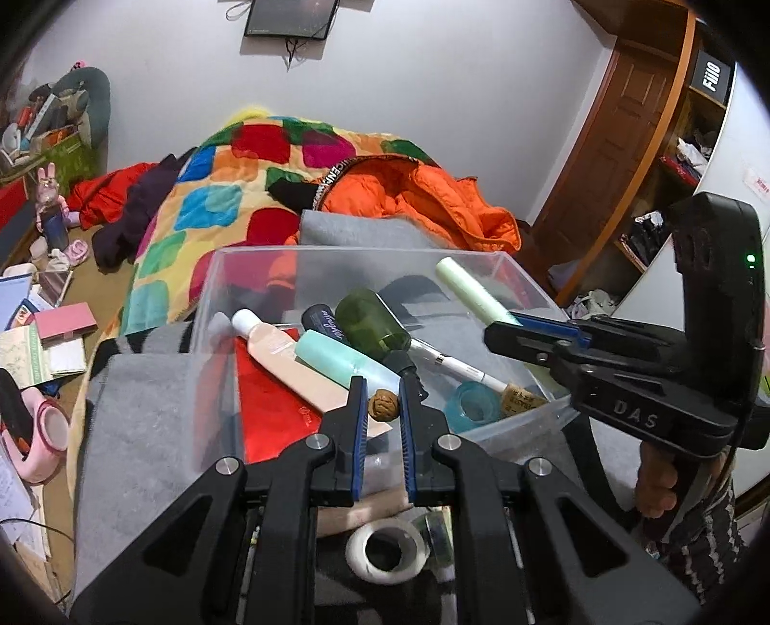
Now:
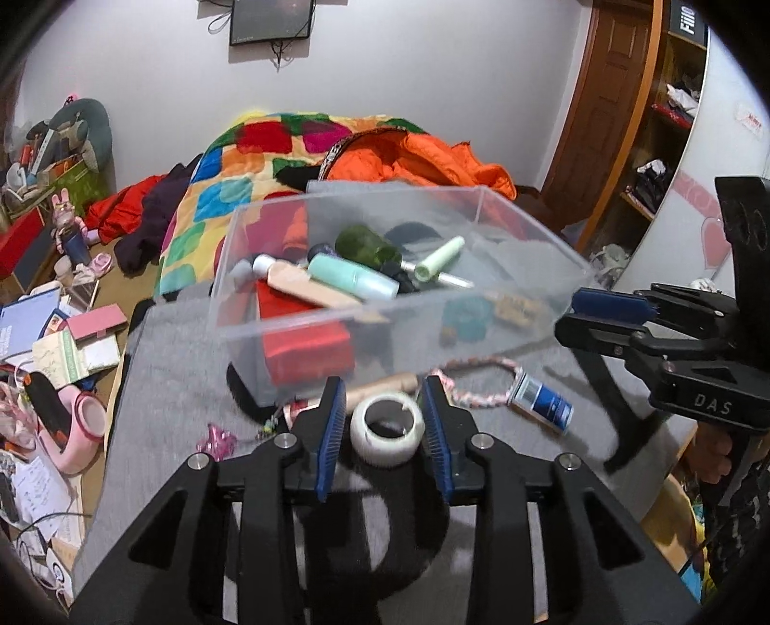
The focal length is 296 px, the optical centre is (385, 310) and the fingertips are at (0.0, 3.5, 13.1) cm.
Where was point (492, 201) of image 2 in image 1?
[503, 265]
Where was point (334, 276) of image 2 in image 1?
[328, 363]
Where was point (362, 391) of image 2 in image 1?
[359, 510]
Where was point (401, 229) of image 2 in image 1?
[403, 282]
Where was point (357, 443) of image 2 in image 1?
[356, 569]
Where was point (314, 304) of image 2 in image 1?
[300, 397]
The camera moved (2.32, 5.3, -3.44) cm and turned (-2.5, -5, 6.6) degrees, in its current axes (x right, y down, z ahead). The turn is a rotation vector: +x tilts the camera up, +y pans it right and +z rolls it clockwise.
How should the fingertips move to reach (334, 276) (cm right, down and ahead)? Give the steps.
Same point in image 1: (328, 363)
Lens distortion: small
Without the rotation = (328, 363) rotated by (2.5, 5, -6.6) degrees = (360, 354)
Disparity in y = 354 − 276 = 78 px
Pixels from centre = 354 − 310 = 44 px
Depth = (focal length × move down − pixels from centre × move ahead) ÷ disparity = (296 × 5.3 − 44 × (-3.44)) ÷ 78 = (1568.8 − (-151.36)) ÷ 78 = 1720.16 ÷ 78 = 22.1 cm
Right of the camera = (x − centre x) × depth ÷ focal length = (334 − 385) × 22.1 ÷ 296 = -3.8 cm
Down from the camera = (y − centre y) × depth ÷ focal length = (276 − 310) × 22.1 ÷ 296 = -2.5 cm
From the fingertips = (right, down, depth) − fingertips = (-3.8, -2.5, 22.1) − (0.0, 3.5, 13.1) = (-3.8, -6.0, 9.0) cm
Is that point where the fingertips would close? no
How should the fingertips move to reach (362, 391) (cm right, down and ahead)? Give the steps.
Same point in image 1: (359, 510)
Lens distortion: too large to triangulate
Estimated depth ≈ 17.0 cm
Right of the camera = (x − centre x) × depth ÷ focal length = (362 − 385) × 17.0 ÷ 296 = -1.3 cm
Down from the camera = (y − centre y) × depth ÷ focal length = (391 − 310) × 17.0 ÷ 296 = 4.7 cm
From the fingertips = (right, down, depth) − fingertips = (-1.3, 4.7, 17.0) − (0.0, 3.5, 13.1) = (-1.3, 1.2, 3.9) cm
Is that point where the fingertips would close? no
